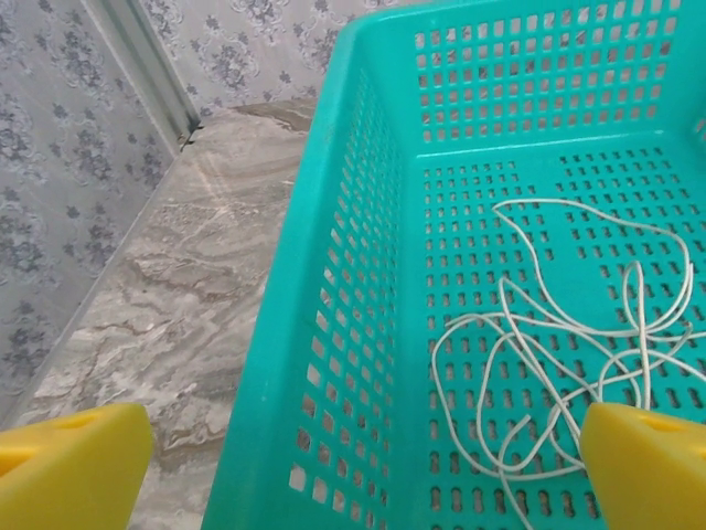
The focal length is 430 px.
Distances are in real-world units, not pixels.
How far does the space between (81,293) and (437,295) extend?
32.5 centimetres

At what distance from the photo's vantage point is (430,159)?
0.342 meters

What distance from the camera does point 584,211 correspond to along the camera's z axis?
27.7cm

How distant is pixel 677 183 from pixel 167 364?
343 mm

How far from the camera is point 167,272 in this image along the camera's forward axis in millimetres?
318

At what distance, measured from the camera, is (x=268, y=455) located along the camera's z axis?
114 millimetres

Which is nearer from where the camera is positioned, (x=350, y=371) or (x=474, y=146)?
(x=350, y=371)

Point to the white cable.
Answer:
(601, 370)

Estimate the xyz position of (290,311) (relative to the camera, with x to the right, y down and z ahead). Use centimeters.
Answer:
(-2.2, 1.5, 14.1)

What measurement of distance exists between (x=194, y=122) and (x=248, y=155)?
0.160m

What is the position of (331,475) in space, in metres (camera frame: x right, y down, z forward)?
(-0.009, 0.068, 0.140)

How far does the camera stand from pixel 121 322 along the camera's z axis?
0.964ft

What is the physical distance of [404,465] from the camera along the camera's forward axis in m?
0.196

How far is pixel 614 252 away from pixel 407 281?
0.124 metres

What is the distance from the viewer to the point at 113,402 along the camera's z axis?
0.830 ft

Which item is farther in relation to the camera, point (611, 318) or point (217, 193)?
point (217, 193)

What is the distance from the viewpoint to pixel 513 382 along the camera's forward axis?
212 millimetres

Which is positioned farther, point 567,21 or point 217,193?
point 217,193
